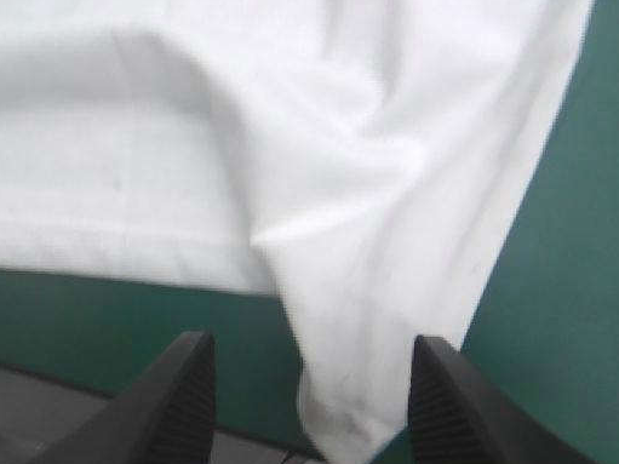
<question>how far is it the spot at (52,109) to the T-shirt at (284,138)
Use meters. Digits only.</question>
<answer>0.094</answer>
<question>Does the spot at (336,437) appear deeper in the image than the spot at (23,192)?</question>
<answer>no</answer>
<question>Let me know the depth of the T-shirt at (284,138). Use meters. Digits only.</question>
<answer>0.209</answer>
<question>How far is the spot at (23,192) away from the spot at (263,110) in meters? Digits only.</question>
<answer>0.101</answer>
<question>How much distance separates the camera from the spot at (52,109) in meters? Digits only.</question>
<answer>0.232</answer>
